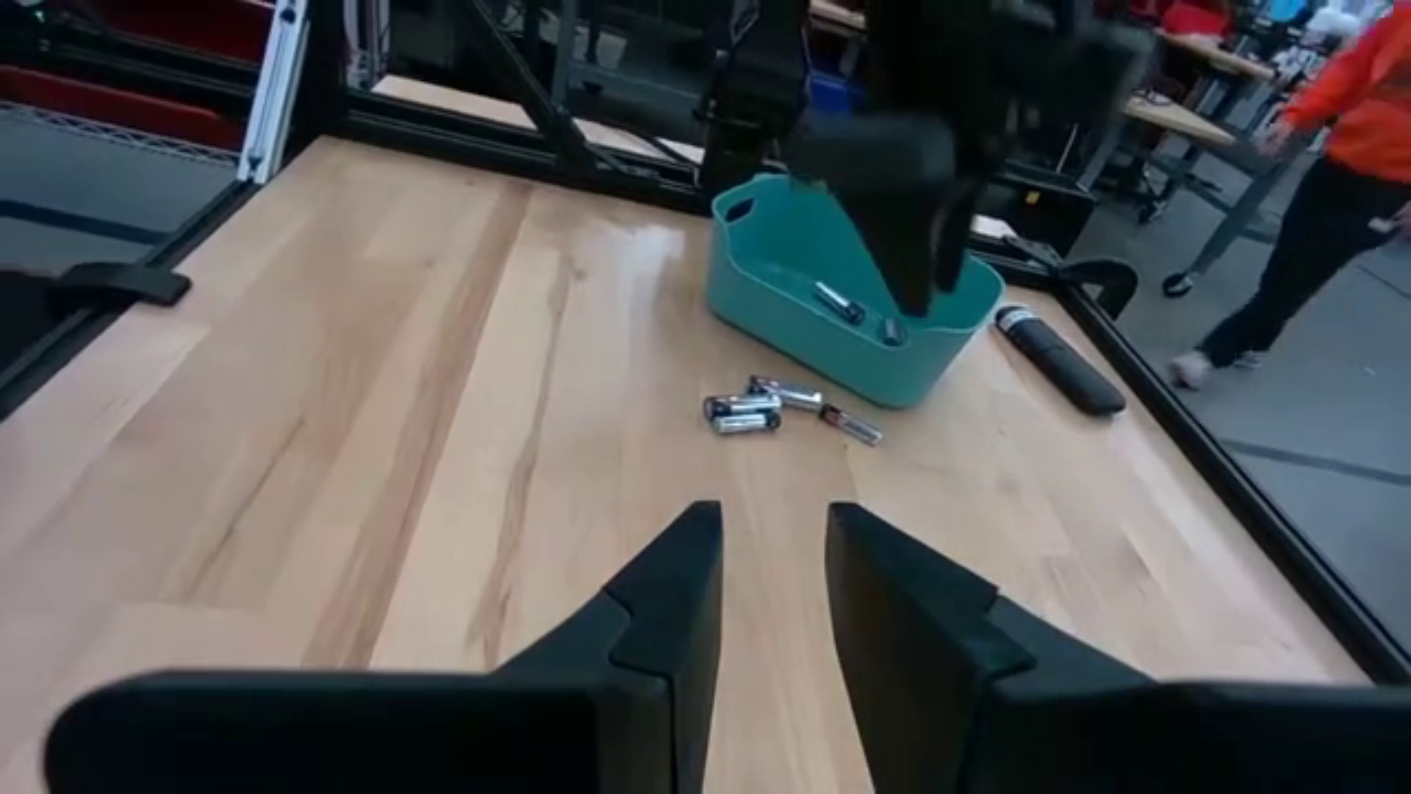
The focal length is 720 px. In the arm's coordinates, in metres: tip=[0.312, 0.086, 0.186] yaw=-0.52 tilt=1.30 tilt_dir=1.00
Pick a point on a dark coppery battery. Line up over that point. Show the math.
Dark coppery battery: pixel (733, 404)
Going straight down, the gripper lands: below the image
Gap right in the image ≈ 0.038 m
Gap up in the image ≈ 0.279 m
Image right, in the arm's axes = (cos(yaw), sin(yaw)) = (cos(-0.52), sin(-0.52)) = (0.868, -0.497)
Image up, in the arm's axes = (-sin(yaw), cos(yaw)) = (0.497, 0.868)
Move = gap right * image right + gap up * image up = 0.038 * (0.868, -0.497) + 0.279 * (0.497, 0.868) = (0.172, 0.223) m
New position = tip + move = (0.312, 0.086) + (0.172, 0.223) = (0.484, 0.309) m
Length of the move = sqrt(0.172^2 + 0.223^2) = 0.282 m
Lined up to begin with (within 0.02 m)? 0.282 >= 0.02, so no
